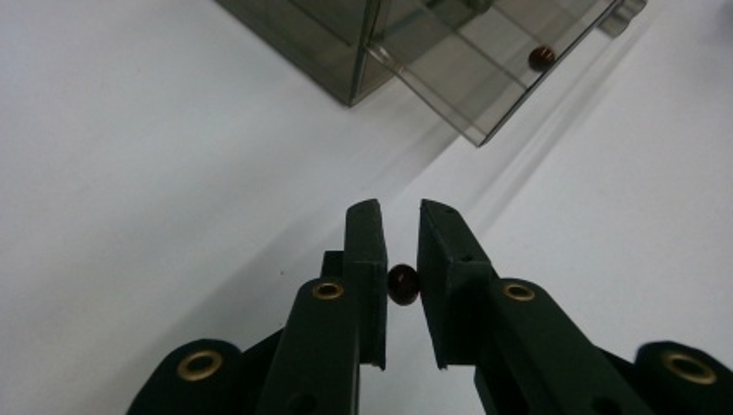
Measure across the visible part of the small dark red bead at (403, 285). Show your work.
Real span ~ 1.0 cm
Edge pixels: (403, 265), (403, 305)
Span in pixels = 305 - 265 = 40 px
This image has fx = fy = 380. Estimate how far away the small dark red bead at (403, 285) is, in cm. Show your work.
Distance from the camera = focal length * real span / span in pixels = 380 * 1.0 / 40 = 9.5 cm
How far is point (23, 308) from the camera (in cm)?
12.7
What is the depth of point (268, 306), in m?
0.14
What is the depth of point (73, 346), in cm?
12.5
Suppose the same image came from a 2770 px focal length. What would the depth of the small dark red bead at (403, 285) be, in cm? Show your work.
Distance from the camera = focal length * real span / span in pixels = 2770 * 1.0 / 40 = 69.2 cm
